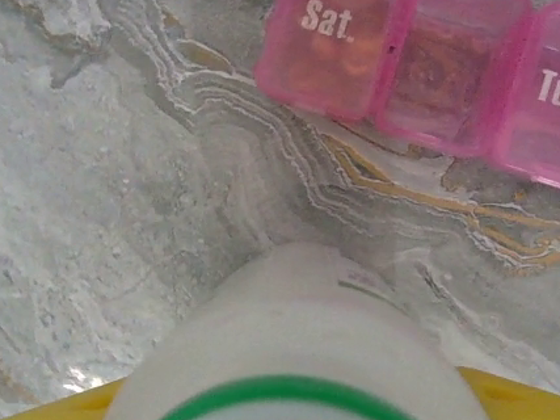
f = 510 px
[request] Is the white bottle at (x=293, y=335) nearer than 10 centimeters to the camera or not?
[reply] yes
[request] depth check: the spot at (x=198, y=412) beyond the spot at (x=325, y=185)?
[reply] no
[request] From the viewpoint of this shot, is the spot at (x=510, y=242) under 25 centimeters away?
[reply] yes
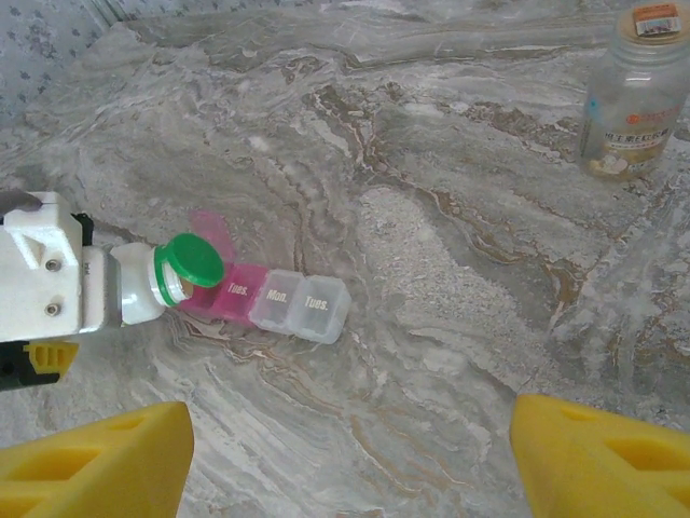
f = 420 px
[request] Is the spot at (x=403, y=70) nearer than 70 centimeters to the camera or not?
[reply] yes
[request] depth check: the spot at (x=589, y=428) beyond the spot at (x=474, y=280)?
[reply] no
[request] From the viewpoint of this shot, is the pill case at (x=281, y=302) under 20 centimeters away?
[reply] no
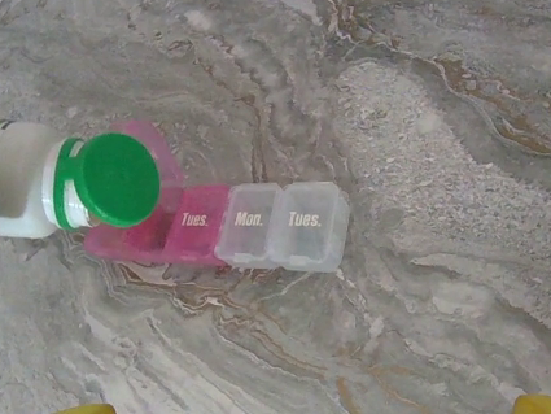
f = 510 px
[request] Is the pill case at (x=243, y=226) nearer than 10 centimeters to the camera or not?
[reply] no
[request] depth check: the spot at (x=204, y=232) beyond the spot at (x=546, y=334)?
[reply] yes
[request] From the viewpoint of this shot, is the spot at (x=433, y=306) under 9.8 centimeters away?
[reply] no
